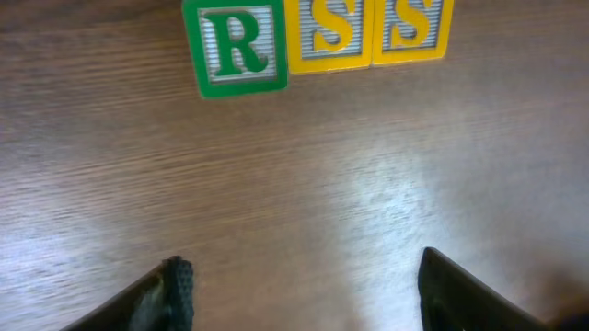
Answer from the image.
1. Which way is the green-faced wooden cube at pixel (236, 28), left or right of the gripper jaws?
left
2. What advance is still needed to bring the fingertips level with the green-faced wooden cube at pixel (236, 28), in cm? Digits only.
3.2
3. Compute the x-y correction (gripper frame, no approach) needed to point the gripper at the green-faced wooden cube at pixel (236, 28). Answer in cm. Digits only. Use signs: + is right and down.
[-1.8, -7.0]
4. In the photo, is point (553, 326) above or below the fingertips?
below
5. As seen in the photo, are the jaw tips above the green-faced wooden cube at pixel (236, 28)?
no
